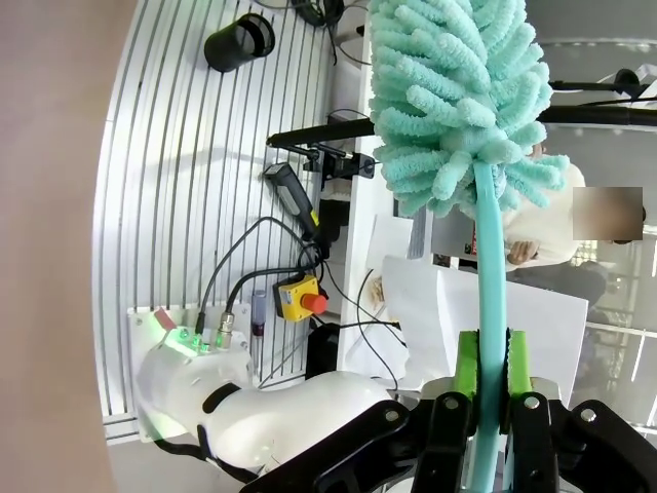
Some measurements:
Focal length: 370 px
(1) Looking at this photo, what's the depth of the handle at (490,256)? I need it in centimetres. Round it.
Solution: 13cm
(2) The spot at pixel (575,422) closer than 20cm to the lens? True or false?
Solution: true
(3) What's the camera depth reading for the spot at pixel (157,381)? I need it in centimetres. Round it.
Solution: 41cm
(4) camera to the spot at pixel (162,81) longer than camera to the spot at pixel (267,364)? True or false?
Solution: false
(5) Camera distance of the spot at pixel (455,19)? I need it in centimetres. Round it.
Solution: 12cm
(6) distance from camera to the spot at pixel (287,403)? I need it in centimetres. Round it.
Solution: 33cm
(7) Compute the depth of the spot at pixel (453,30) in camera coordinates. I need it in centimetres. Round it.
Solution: 13cm
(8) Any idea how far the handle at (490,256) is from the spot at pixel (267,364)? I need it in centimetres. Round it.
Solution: 53cm
